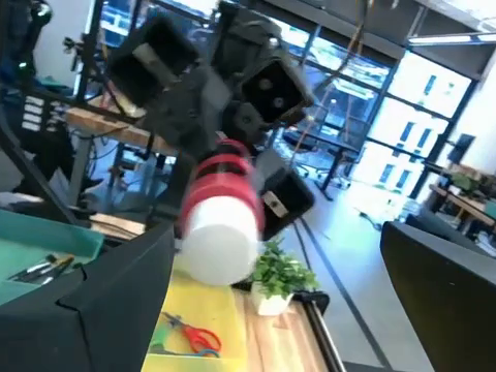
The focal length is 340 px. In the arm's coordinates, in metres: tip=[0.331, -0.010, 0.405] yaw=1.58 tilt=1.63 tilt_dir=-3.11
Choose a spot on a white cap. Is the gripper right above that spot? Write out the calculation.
White cap: at (220, 240)
Going straight down, the gripper lands: below the image
Offset right in the image: about -0.020 m
Offset up in the image: about 0.003 m
Image right, in the arm's axes = (cos(yaw), sin(yaw)) = (cos(1.58), sin(1.58)) = (-0.009, 1.000)
Image up, in the arm's axes = (-sin(yaw), cos(yaw)) = (-1.000, -0.009)
Move = offset right * image right + offset up * image up = -0.020 * (-0.009, 1.000) + 0.003 * (-1.000, -0.009) = (-0.003, -0.020) m
Goal = tip + move = (0.331, -0.010) + (-0.003, -0.020) = (0.328, -0.030) m
Length of the move = sqrt((-0.003)^2 + (-0.020)^2) = 0.02022 m
Lined up (within 0.02 m)? 0.02022 >= 0.02, so no
